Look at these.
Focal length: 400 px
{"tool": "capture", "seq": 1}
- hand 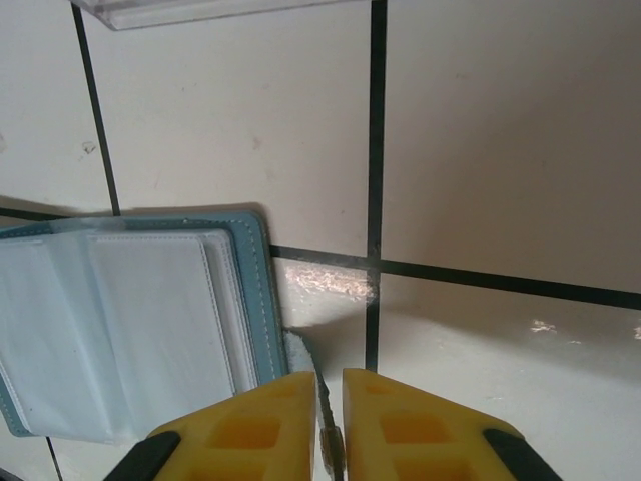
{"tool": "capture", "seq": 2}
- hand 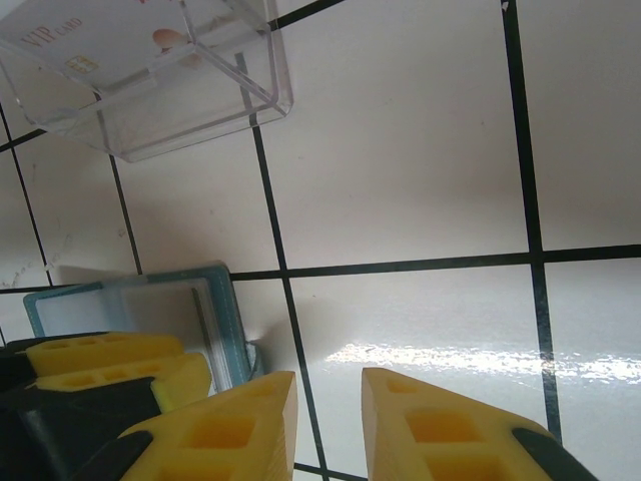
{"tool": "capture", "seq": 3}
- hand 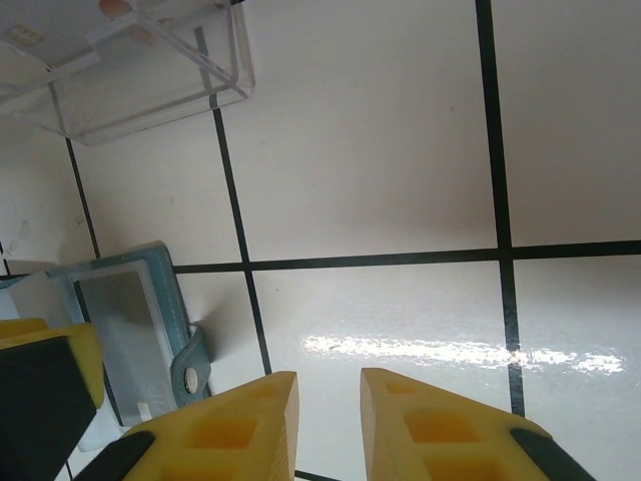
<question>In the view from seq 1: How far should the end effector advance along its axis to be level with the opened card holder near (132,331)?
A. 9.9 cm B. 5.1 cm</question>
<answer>B. 5.1 cm</answer>
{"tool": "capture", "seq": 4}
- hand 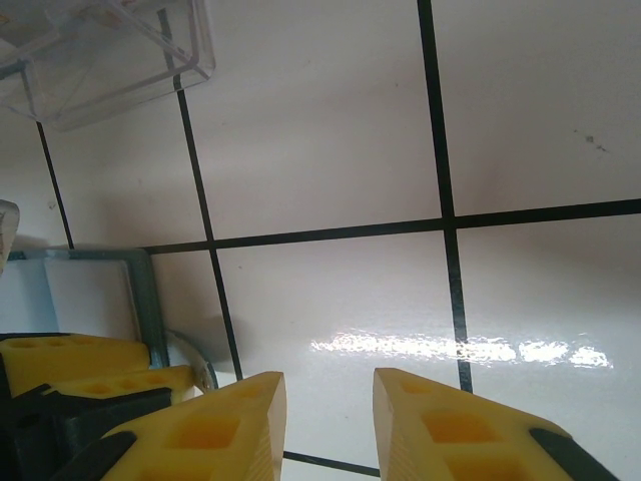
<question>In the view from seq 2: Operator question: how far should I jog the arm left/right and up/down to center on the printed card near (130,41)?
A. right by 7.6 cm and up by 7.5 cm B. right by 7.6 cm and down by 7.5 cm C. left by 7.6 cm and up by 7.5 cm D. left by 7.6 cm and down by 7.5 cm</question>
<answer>C. left by 7.6 cm and up by 7.5 cm</answer>
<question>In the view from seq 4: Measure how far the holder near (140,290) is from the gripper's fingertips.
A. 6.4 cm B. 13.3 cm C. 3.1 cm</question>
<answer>B. 13.3 cm</answer>
